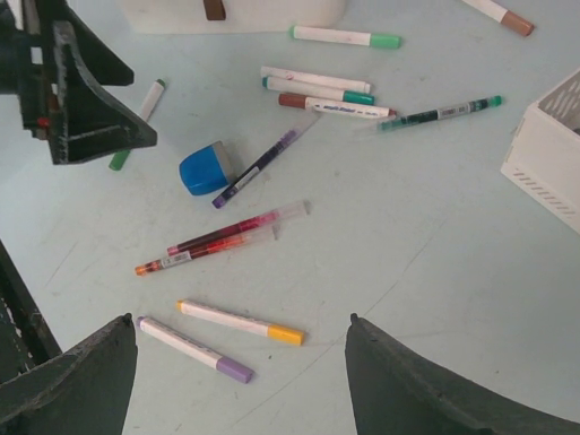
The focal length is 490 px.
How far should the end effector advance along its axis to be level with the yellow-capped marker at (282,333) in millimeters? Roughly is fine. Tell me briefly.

143mm forward.

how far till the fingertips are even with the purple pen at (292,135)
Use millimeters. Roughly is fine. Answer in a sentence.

The purple pen at (292,135) is 344mm ahead.

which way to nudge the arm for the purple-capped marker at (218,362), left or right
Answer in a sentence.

It's left for the purple-capped marker at (218,362).

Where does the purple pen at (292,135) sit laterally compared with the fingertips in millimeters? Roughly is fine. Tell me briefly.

Approximately 51mm to the right.

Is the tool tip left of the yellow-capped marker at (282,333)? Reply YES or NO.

YES

